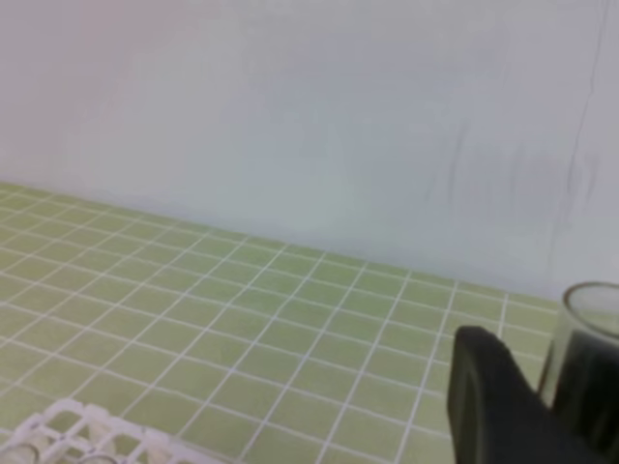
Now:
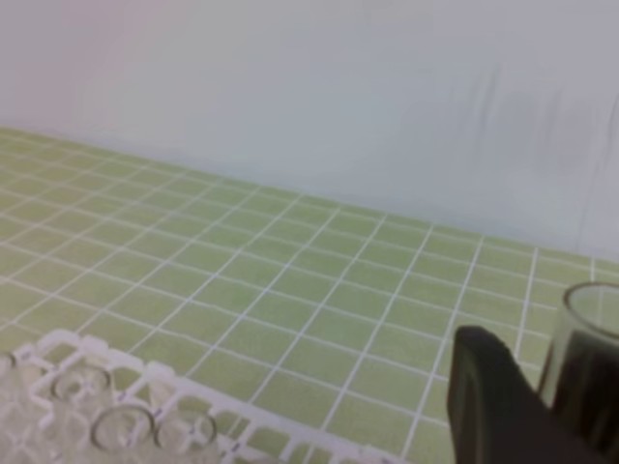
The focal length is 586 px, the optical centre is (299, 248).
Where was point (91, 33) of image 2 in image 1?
[84, 95]
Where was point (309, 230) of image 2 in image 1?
[295, 280]
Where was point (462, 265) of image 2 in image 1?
[438, 312]
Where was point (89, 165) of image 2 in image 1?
[84, 219]
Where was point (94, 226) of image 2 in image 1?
[90, 283]
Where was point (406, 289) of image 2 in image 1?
[385, 338]
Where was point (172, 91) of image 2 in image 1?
[163, 148]
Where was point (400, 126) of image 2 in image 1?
[377, 181]
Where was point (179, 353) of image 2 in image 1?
[173, 410]
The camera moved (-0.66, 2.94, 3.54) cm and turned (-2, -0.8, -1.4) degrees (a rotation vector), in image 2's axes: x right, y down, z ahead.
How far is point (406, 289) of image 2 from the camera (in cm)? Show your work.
Match in image 1: (385, 338)
Lens distortion: small
Without the rotation = (385, 338) rotated by (2, 0.8, 1.4) degrees = (391, 319)
Parallax in y = 319 - 289 = 30 px
Pixels from centre = 319 - 248 = 71 px
Depth = (focal length * move down - pixels from centre * move ahead) / parallax = (586 * 2.94 - 71 * 3.54) / 30 = (1722.84 - 251.34) / 30 = 1471.5 / 30 = 49.0 cm
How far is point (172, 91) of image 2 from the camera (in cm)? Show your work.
Match in image 1: (163, 148)
Lens distortion: small
Without the rotation = (163, 148) rotated by (2, 0.8, 1.4) degrees = (173, 124)
Parallax in y = 124 - 91 = 33 px
Pixels from centre = 124 - 248 = -124 px
Depth = (focal length * move down - pixels from centre * move ahead) / parallax = (586 * 2.94 - (-124) * 3.54) / 33 = (1722.84 - (-438.96)) / 33 = 2161.8 / 33 = 65.5 cm
